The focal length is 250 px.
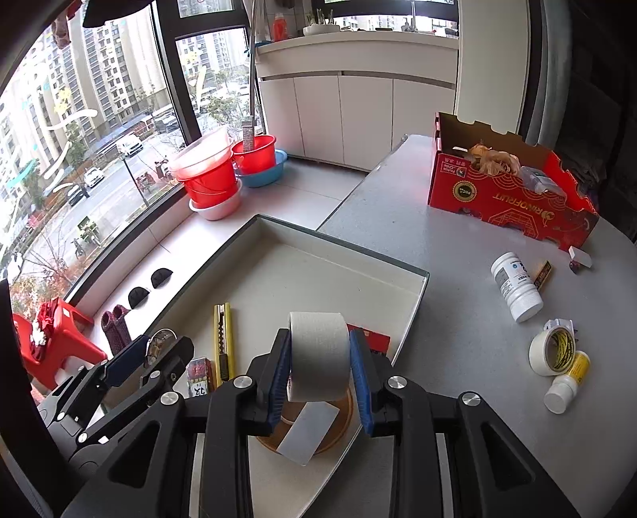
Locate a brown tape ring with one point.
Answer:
(342, 418)

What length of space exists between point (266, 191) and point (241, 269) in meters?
1.218

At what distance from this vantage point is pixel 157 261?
1110 mm

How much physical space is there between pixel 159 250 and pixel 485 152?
57.81 inches

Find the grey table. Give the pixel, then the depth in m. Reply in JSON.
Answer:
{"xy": [458, 319], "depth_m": 0.213}

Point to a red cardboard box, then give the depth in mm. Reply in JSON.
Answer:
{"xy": [510, 191], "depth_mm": 241}

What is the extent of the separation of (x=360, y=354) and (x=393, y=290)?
0.511 ft

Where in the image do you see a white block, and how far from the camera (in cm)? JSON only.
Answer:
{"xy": [309, 432], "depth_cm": 13.9}

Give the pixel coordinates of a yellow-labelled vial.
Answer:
(565, 389)

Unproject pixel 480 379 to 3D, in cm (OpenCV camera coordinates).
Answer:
(14.4, 9.7, 17.2)

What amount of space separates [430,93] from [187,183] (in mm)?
1231

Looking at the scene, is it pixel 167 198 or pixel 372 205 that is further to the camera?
pixel 167 198

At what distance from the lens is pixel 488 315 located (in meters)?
0.210

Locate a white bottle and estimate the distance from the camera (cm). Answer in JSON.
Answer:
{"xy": [516, 287], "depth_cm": 19.0}

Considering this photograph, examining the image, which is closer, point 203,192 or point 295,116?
point 203,192

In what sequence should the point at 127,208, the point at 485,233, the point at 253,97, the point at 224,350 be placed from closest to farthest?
the point at 224,350 < the point at 485,233 < the point at 127,208 < the point at 253,97

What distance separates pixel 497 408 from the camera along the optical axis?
0.151 meters

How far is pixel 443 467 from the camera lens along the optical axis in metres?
0.130

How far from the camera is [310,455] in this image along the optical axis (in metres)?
0.130

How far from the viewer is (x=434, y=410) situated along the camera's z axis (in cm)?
6.4

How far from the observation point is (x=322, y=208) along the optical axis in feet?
3.953

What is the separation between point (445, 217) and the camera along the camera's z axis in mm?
307

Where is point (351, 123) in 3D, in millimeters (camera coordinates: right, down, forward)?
(158, -778, 1107)
